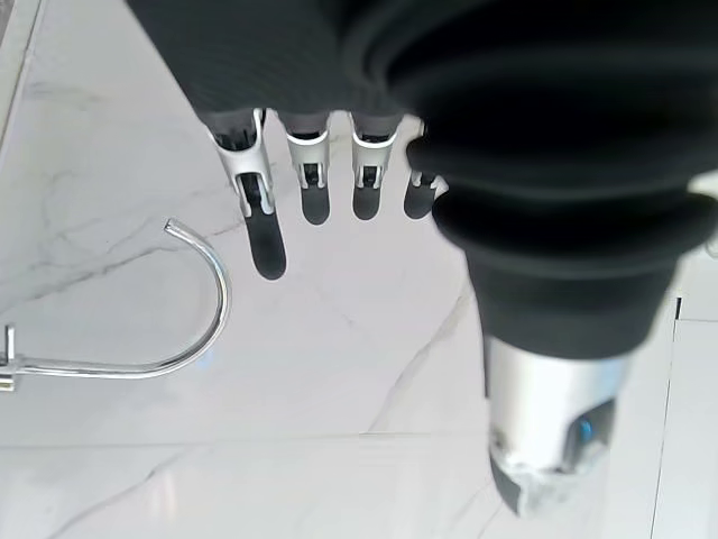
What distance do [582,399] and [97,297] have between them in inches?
24.75

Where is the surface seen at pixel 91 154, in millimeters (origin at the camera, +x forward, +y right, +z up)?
(510, -399, 197)

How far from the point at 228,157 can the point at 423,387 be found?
2.566 feet

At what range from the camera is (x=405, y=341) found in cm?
79.2

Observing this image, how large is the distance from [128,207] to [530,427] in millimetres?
628

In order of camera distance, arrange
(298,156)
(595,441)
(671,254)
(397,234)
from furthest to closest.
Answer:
(397,234), (298,156), (595,441), (671,254)

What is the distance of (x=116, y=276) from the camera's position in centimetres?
52.9

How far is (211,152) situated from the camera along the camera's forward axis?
0.593 metres

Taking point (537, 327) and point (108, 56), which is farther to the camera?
point (108, 56)

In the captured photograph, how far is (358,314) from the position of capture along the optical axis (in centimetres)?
73.1

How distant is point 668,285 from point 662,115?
0.099 feet

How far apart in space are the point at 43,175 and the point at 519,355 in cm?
65.4

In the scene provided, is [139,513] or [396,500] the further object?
[396,500]

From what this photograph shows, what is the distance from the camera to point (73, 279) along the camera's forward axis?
19.77 inches

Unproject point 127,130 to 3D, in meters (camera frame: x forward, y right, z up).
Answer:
(0.532, -0.361, 0.241)

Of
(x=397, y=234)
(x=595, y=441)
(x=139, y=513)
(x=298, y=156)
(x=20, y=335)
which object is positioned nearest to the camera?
(x=595, y=441)

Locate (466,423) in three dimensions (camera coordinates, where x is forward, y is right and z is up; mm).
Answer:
(895, 264, -349)

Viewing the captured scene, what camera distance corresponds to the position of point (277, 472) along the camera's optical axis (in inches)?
25.91

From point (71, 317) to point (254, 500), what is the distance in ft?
1.422

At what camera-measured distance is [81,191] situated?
50.5 centimetres

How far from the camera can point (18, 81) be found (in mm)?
463

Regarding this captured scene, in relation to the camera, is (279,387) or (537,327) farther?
(279,387)

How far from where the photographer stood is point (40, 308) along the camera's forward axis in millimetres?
485
